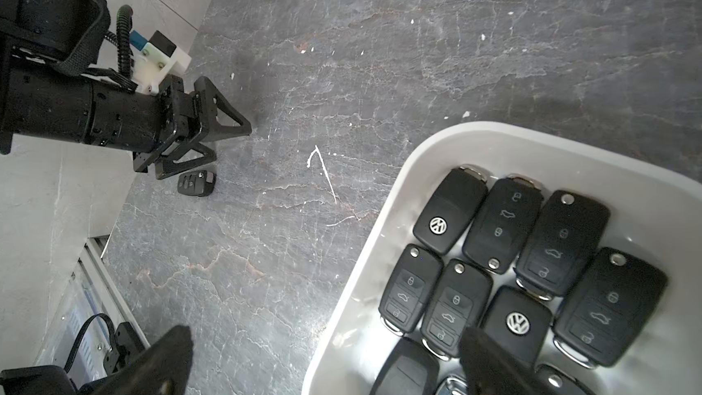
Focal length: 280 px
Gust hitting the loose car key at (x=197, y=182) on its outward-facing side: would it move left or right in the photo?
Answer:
right
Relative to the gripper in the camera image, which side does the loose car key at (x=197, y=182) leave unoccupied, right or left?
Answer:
right
